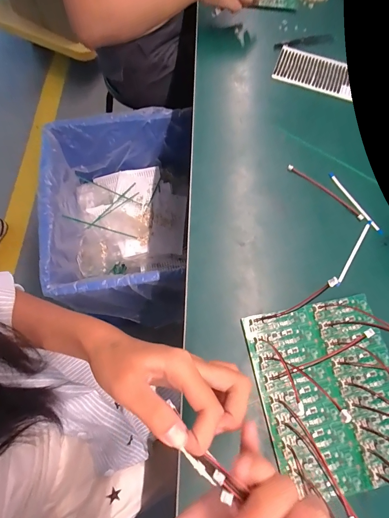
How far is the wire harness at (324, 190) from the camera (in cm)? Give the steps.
Edges: (288, 165), (363, 219)
Actual size ~ 14.0 cm
Apparent size = sqrt((363 - 288)**2 + (219 - 165)**2) = 92 px
Focal length ~ 280 px
Depth = focal length * actual size / apparent size = 280 * 14.0 / 92 = 42.6 cm
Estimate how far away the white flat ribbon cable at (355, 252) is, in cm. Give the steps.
Edges: (369, 223), (337, 285)
Actual size ~ 9.8 cm
Apparent size = sqrt((369 - 337)**2 + (285 - 223)**2) = 70 px
Depth = focal length * actual size / apparent size = 280 * 9.8 / 70 = 39.2 cm
